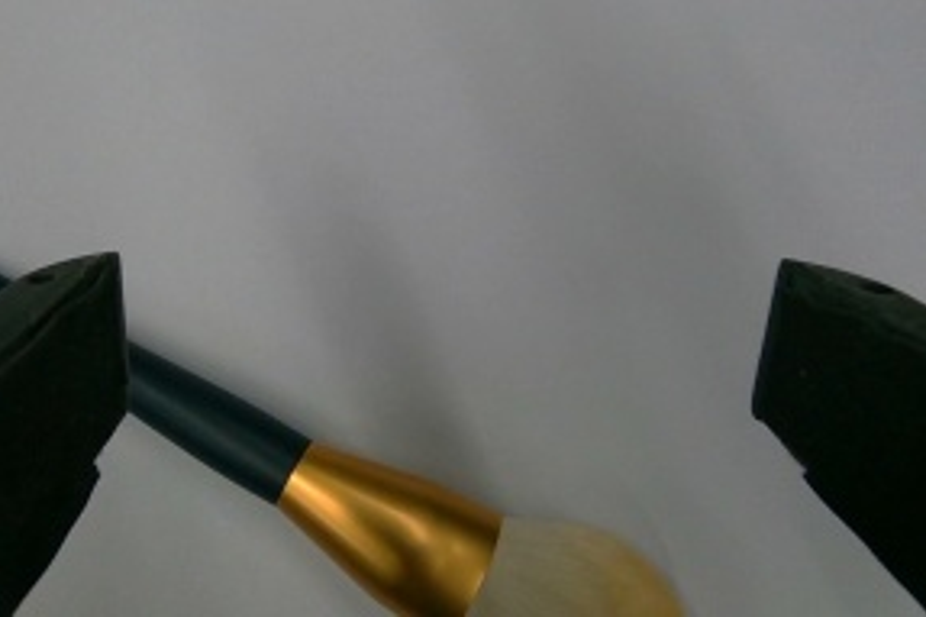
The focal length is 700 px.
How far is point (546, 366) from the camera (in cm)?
18.1
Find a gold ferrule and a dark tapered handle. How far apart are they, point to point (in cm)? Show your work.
Gold ferrule: at (408, 534), depth ≈ 15.1 cm
Dark tapered handle: at (217, 428), depth ≈ 16.1 cm
Difference in the image plane ≈ 4.8 cm
Depth difference = 16.1 − 15.1 = 1.0 cm
Total distance = √(difference in the image plane² + depth difference²) = √(4.8² + 1.0²) = 4.9 cm
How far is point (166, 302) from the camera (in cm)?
18.2
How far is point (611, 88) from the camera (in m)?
0.20
